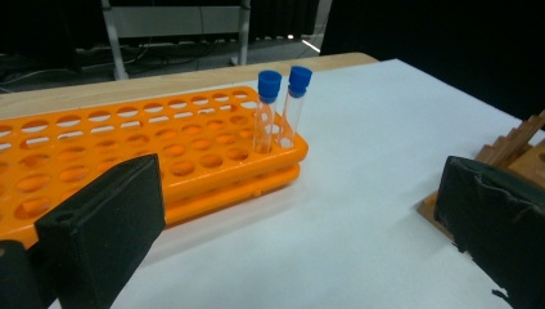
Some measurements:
**Question:** 12 inches — is the spot at pixel (265, 180) closer than that to the camera? True or false?
**Answer:** True.

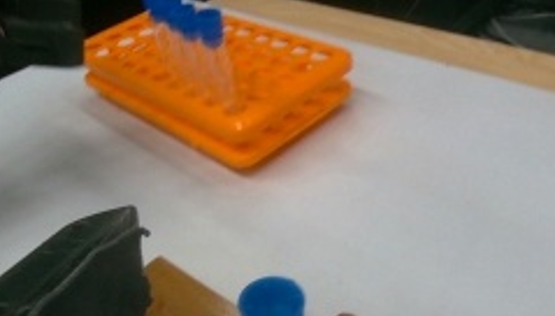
**Question:** 6 inches — is the spot at pixel (163, 54) closer than that to the camera? True or false?
**Answer:** False.

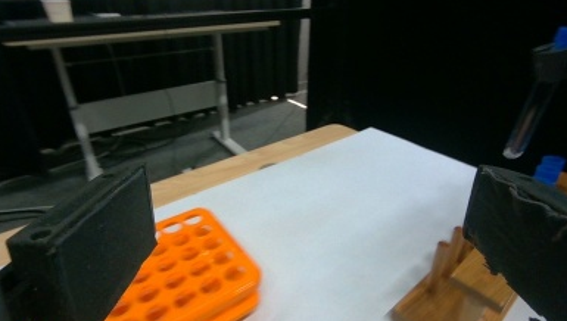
**Question:** 7 inches — is the spot at pixel (170, 251) closer than that to the camera? True or false?
**Answer:** False.

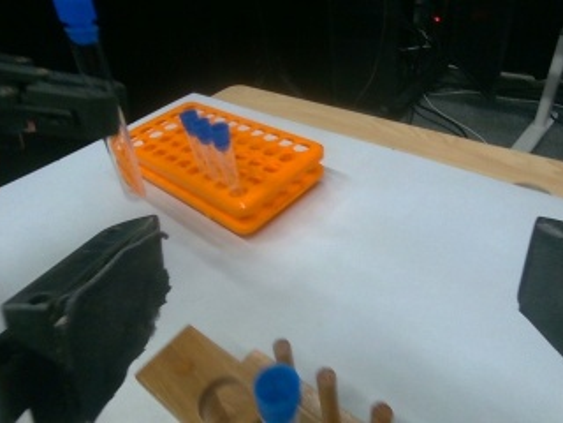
**Question:** 100 inches — is the spot at pixel (261, 43) closer than that to the camera? True or false?
**Answer:** True.

